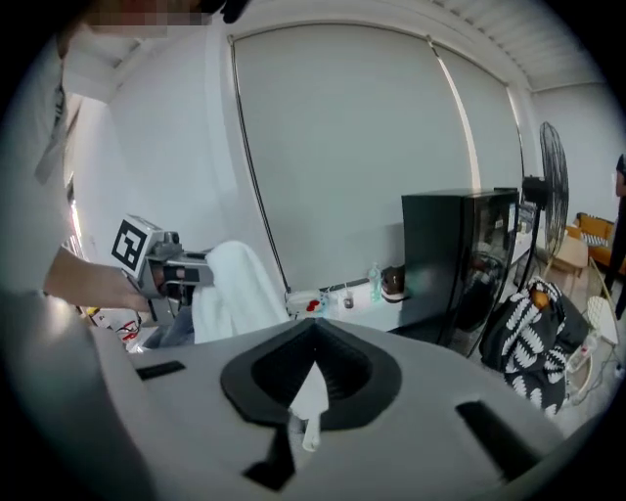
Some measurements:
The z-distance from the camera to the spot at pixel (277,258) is 0.985 meters.
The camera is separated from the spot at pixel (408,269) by 0.751 meters.
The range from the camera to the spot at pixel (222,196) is 0.632 meters.
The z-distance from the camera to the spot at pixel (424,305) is 0.623 meters.
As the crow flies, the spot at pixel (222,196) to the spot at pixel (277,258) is 0.520 meters.
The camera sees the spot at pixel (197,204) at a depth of 0.653 meters.
